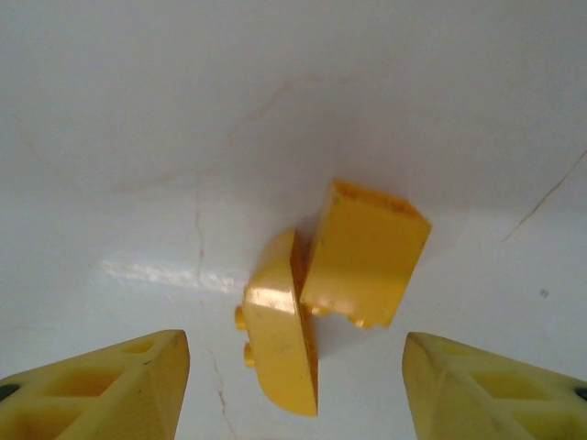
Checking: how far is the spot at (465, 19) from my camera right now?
Maybe 121 millimeters.
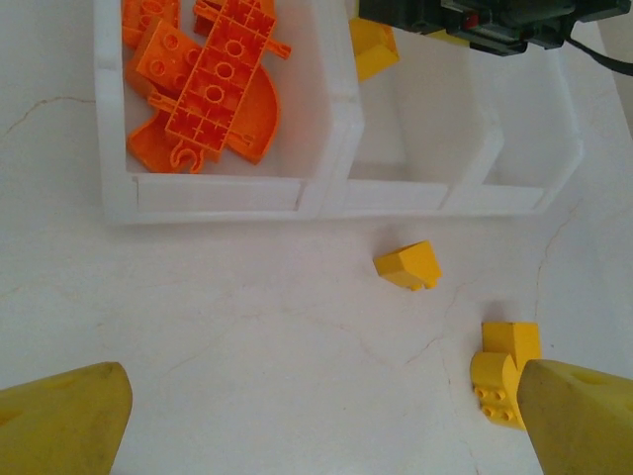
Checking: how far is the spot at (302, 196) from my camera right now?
Maybe 230 millimeters.
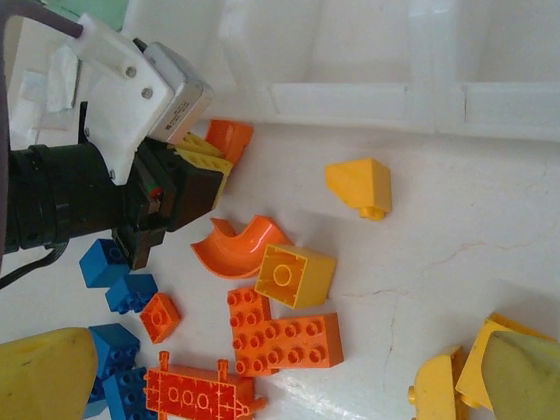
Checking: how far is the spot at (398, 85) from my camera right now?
Maybe 211 millimeters.
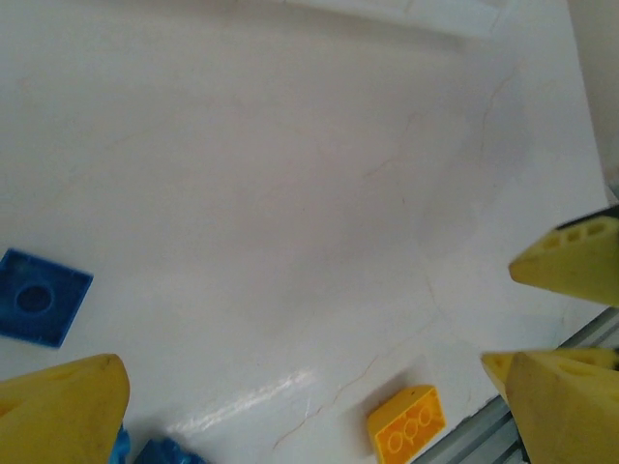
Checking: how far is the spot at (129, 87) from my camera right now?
Maybe 198 millimeters.
